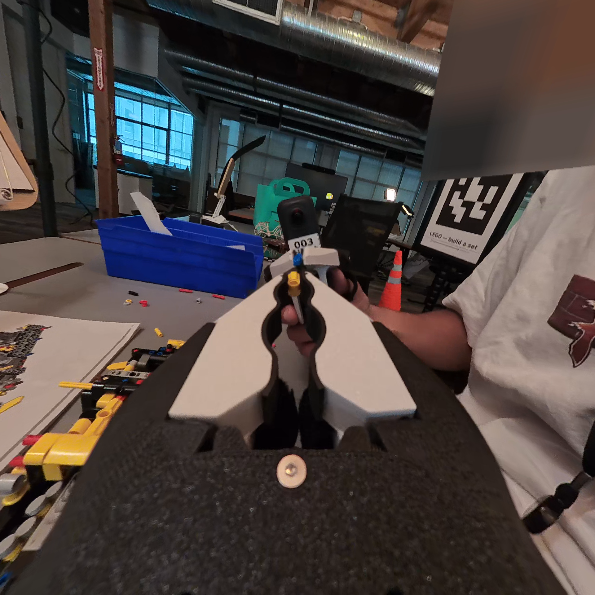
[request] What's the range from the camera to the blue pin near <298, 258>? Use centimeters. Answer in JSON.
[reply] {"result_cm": 16.4}
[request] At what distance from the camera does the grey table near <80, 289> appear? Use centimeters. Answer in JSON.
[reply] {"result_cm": 40.8}
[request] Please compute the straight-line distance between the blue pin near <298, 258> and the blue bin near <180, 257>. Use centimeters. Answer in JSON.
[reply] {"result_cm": 37.7}
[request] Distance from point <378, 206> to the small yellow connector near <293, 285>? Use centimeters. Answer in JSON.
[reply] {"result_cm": 132.4}
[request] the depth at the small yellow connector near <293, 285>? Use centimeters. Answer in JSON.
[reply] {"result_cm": 13.4}
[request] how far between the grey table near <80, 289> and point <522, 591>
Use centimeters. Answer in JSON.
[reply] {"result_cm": 53.9}
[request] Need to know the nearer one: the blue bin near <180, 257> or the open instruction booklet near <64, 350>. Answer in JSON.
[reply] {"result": "open instruction booklet"}
